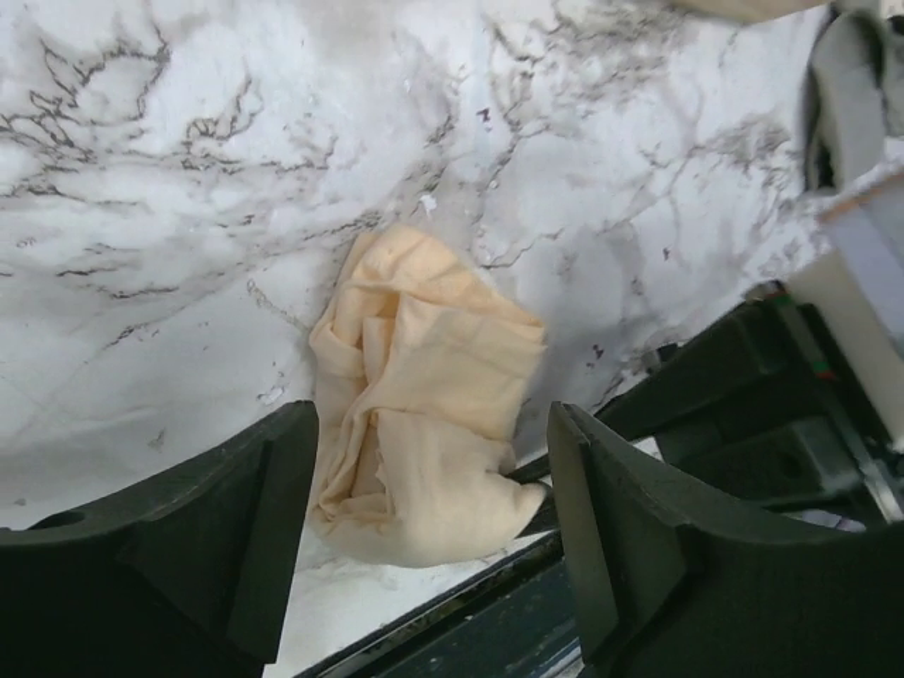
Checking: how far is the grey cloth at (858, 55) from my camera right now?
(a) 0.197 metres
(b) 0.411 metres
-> (b) 0.411 metres
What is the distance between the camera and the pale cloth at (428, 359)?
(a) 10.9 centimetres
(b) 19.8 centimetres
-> (b) 19.8 centimetres
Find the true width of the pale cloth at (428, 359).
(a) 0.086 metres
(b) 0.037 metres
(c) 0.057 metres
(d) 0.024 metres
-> (a) 0.086 metres
